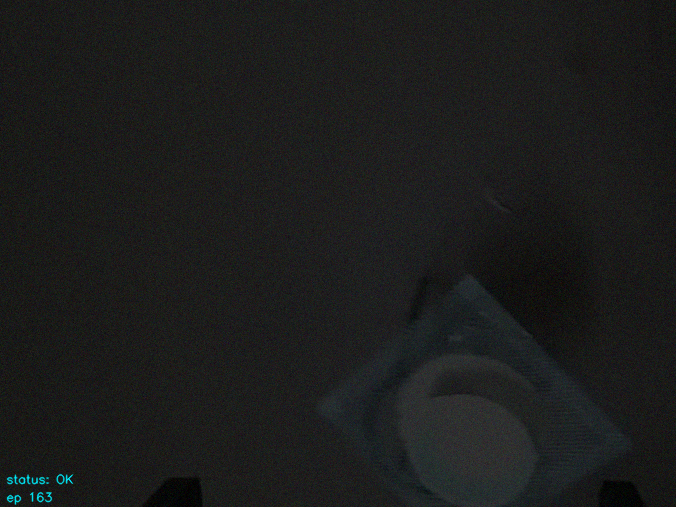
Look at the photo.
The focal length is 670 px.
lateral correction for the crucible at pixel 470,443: Right
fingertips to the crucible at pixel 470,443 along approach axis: 7.5 in
